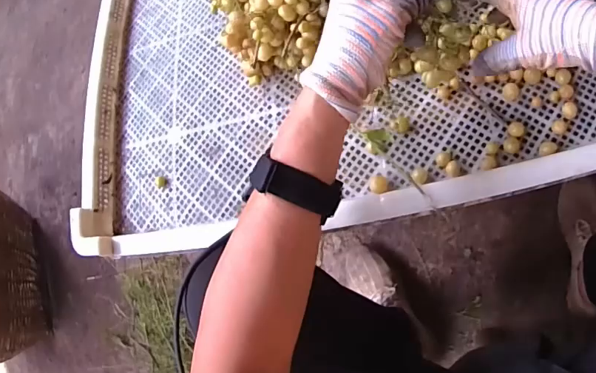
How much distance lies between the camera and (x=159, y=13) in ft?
2.040

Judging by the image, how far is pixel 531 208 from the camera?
0.675 m

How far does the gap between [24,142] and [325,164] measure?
1.200 meters

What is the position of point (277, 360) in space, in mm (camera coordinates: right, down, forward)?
(-20, 120, 301)

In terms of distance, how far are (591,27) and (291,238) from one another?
0.250m

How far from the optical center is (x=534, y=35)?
279 millimetres

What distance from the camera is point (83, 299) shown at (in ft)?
3.289

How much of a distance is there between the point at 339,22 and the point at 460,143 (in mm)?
202

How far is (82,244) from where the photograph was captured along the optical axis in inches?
20.02

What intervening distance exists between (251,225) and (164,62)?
0.387 m

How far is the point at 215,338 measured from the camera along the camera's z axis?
0.287 metres

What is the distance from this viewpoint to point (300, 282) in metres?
0.315

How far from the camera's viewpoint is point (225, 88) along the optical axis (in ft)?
1.815

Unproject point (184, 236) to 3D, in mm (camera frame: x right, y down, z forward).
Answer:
(-135, 62, 524)

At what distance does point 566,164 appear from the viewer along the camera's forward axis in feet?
1.177

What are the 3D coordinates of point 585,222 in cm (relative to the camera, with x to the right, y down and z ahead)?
(41.3, 7.0, 57.4)
